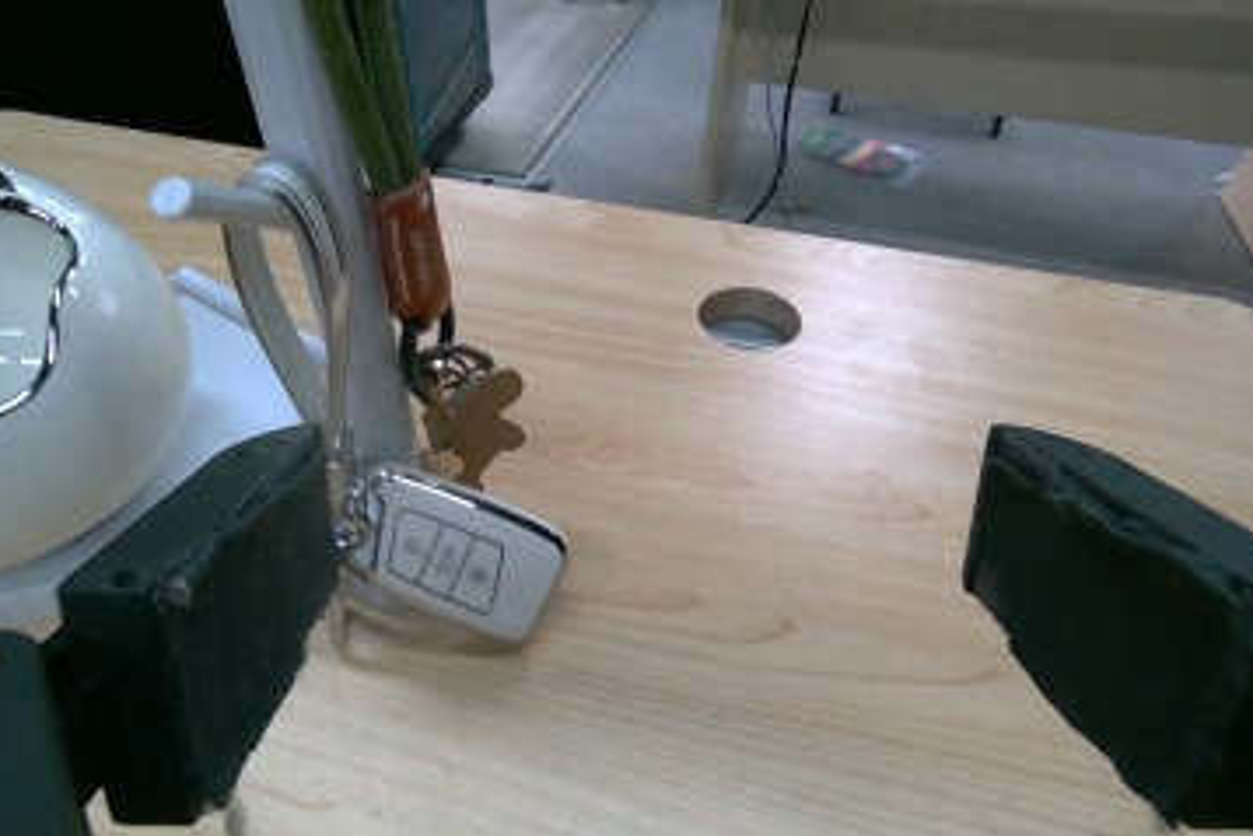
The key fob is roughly 3.8 centimetres across.
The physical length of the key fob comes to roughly 6.3 centimetres.
